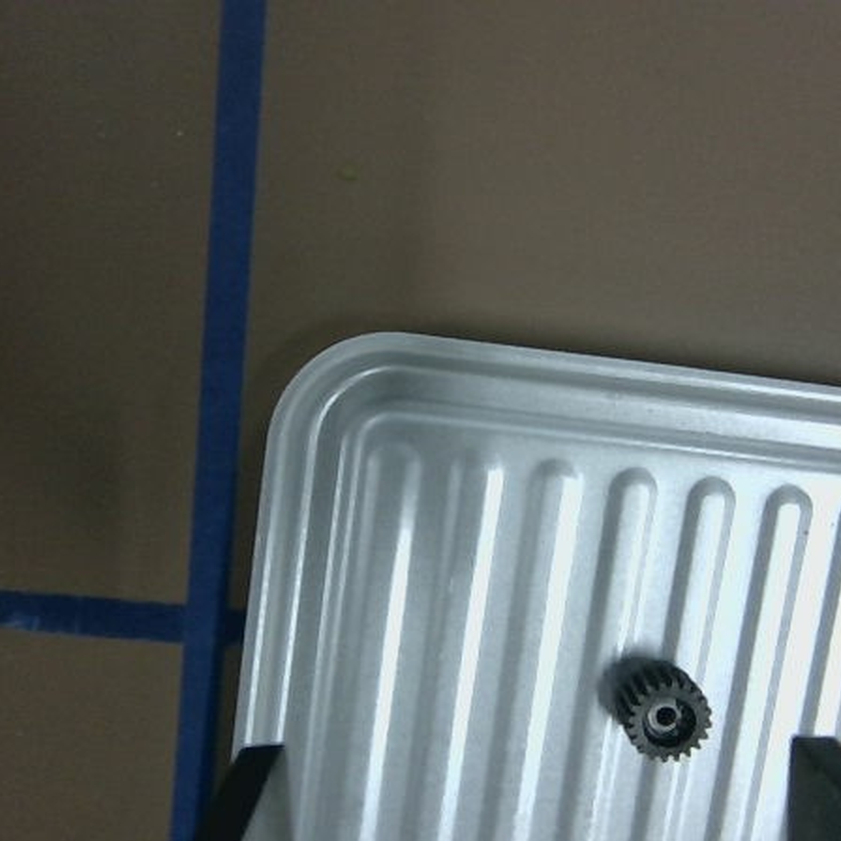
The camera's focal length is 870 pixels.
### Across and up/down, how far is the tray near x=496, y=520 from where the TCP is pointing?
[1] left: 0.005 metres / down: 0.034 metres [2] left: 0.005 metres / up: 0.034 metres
[2] left: 0.005 metres / up: 0.034 metres

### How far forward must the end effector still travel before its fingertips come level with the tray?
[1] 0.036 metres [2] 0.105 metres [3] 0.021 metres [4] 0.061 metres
[4] 0.061 metres

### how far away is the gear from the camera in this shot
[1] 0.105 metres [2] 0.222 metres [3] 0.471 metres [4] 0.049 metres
[2] 0.222 metres

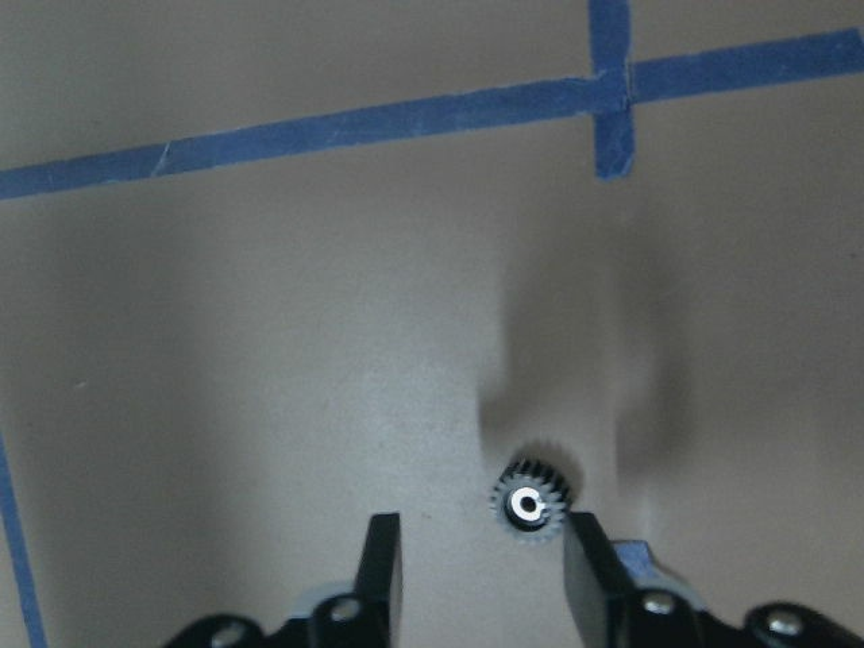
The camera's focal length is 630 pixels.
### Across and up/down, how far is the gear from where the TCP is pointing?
right: 0.016 metres / up: 0.003 metres

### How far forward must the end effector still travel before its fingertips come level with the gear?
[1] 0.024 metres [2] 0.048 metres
[1] 0.024 metres

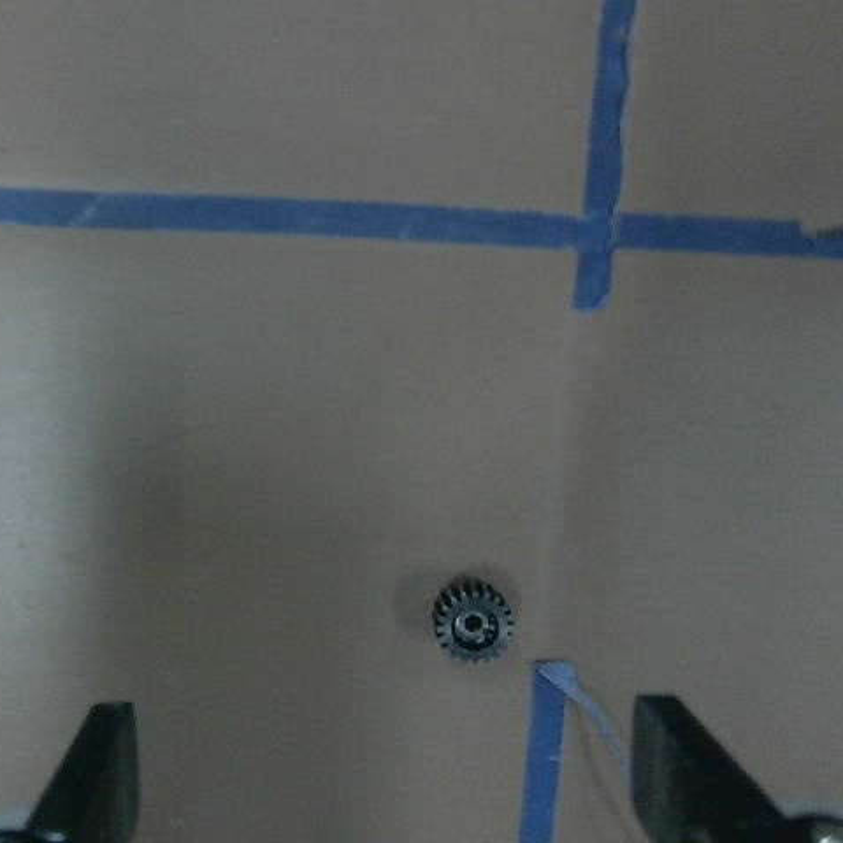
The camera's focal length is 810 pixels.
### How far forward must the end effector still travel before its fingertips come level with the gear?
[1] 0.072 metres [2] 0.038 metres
[1] 0.072 metres

